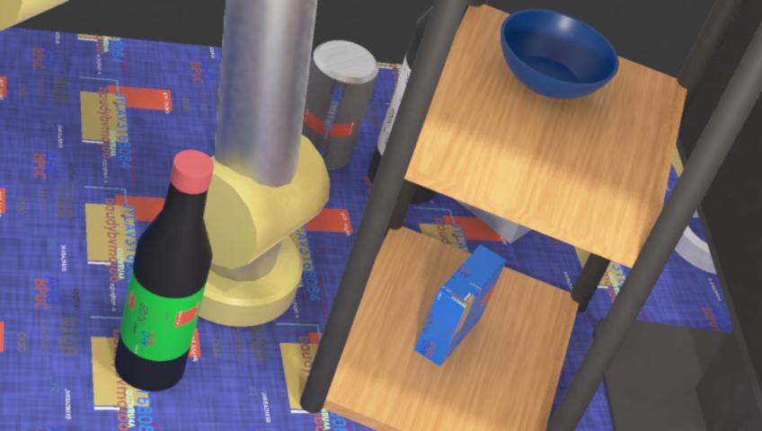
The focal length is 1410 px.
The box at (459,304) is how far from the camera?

1.22 meters

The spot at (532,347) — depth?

1.31 meters

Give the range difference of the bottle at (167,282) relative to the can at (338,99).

-0.28 meters

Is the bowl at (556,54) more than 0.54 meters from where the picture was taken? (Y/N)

Y

